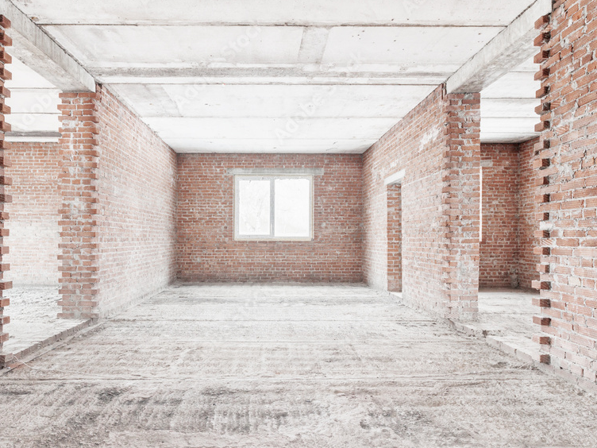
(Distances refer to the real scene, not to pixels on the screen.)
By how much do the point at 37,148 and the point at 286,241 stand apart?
6.00m

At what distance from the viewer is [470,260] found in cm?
543

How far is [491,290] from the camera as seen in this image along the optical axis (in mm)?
8566

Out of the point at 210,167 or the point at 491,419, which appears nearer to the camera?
the point at 491,419

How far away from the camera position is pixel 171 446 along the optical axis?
84.8 inches

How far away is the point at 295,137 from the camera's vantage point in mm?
8559

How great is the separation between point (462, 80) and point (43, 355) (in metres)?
5.34

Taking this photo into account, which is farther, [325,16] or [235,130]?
[235,130]

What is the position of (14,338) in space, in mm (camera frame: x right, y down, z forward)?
(-2818, 1139, 3925)

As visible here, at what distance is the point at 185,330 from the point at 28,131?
5969mm

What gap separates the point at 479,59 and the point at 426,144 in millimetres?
1590

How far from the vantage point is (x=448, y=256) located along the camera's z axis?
17.7 ft

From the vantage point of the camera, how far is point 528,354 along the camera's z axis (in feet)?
12.3

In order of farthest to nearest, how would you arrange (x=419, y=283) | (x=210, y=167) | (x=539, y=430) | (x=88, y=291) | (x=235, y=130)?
(x=210, y=167), (x=235, y=130), (x=419, y=283), (x=88, y=291), (x=539, y=430)

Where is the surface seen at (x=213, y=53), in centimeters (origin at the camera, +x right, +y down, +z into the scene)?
(-96, -191, 460)

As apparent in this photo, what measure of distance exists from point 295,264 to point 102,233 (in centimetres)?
546

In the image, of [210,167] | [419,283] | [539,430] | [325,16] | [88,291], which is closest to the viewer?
[539,430]

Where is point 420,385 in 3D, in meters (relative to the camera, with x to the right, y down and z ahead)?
(0.90, 1.20, 3.18)

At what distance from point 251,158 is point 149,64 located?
207 inches

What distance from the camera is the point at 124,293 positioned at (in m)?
6.13

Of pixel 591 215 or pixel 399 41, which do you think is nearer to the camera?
pixel 591 215

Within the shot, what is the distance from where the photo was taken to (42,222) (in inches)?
348

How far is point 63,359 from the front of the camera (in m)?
3.58
